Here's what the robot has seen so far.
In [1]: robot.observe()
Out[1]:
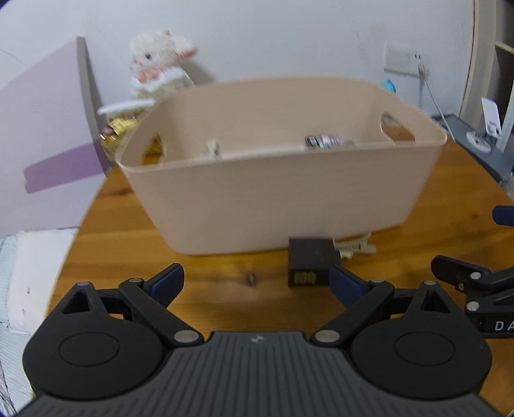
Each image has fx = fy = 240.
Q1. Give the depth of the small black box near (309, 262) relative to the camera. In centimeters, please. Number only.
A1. 18.5

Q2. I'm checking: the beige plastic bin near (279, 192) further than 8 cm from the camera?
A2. yes

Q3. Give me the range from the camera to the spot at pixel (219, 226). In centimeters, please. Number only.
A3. 19.0

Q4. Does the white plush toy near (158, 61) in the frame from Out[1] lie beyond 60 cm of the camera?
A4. no

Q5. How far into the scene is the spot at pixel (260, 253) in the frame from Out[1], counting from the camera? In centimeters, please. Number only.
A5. 23.2

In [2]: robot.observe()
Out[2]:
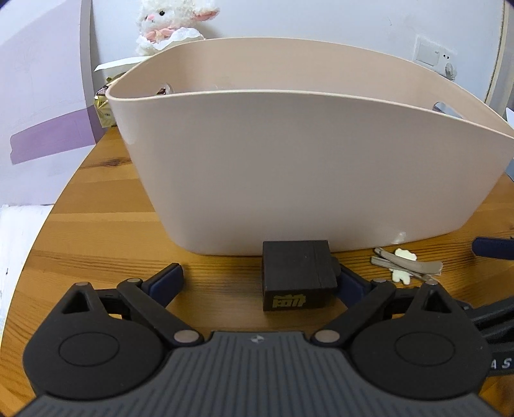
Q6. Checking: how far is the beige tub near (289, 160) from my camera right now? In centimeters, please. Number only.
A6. 9.1

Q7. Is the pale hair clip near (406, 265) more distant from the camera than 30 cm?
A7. no

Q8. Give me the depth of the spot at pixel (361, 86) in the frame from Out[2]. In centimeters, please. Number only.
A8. 24.6

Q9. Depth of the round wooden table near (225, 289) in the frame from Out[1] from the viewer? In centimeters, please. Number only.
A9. 20.6

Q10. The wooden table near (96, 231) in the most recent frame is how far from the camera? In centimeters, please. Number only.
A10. 17.6

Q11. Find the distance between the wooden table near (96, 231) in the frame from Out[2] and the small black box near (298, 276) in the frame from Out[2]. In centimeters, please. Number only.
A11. 17.3

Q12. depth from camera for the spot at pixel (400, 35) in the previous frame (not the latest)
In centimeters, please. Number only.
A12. 43.6

